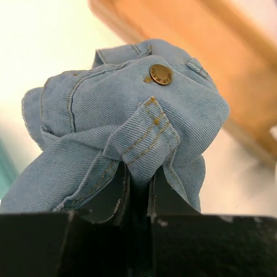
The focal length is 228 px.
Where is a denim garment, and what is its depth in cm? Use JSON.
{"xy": [124, 109], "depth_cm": 11.8}
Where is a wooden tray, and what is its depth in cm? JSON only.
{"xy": [223, 57], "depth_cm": 55.2}
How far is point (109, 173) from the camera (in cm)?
12.1
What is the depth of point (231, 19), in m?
0.539
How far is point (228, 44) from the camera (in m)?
0.565
